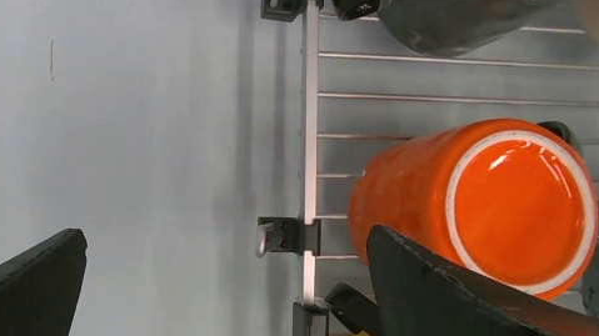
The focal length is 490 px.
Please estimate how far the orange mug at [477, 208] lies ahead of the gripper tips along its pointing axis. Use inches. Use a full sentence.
The axial distance from the jaws to the orange mug at [477, 208] is 1.6 in.
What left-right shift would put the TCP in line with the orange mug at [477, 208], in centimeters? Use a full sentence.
The lateral move that lines the hand up with the orange mug at [477, 208] is 10.6 cm right.
